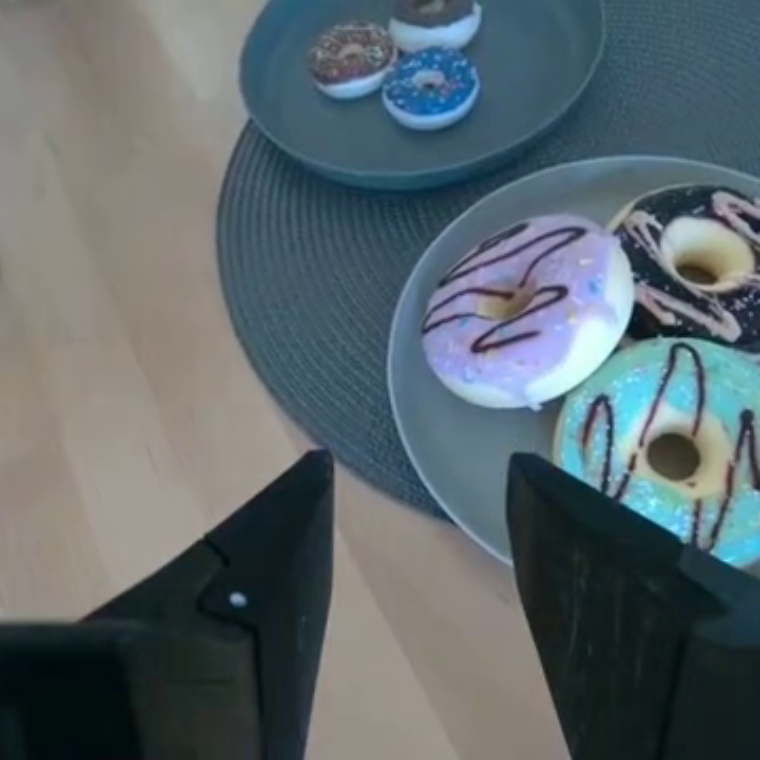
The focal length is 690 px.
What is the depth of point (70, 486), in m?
0.312
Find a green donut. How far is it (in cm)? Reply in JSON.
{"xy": [678, 448], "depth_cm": 24.6}
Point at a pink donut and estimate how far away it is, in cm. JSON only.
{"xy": [522, 307], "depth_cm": 25.5}
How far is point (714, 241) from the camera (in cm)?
27.3
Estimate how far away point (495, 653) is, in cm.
24.8
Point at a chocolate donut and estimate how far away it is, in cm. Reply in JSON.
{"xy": [720, 267], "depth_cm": 27.2}
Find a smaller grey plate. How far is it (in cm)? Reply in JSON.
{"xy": [537, 85], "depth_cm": 36.1}
